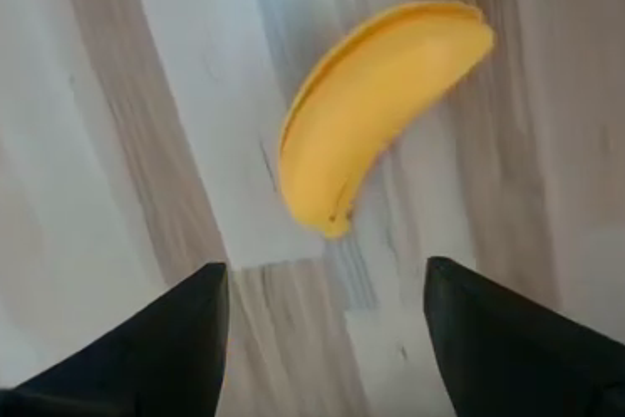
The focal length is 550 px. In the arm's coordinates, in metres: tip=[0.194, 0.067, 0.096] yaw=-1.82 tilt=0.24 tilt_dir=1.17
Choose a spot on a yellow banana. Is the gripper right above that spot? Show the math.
Yellow banana: pixel (377, 109)
Where the gripper would land: (362, 170)
Gap right in the image ~ 0.005 m
Gap up in the image ~ 0.022 m
Image right, in the arm's axes = (cos(yaw), sin(yaw)) = (cos(-1.82), sin(-1.82)) = (-0.247, -0.969)
Image up, in the arm's axes = (-sin(yaw), cos(yaw)) = (0.969, -0.247)
Move = gap right * image right + gap up * image up = 0.005 * (-0.247, -0.969) + 0.022 * (0.969, -0.247) = (0.020, -0.010) m
Target = tip + move = (0.194, 0.067) + (0.020, -0.010) = (0.214, 0.057) m
Length of the move = sqrt(0.020**2 + (-0.010)**2) = 0.022 m
Lined up (within 0.02 m)? 0.022 >= 0.02, so no
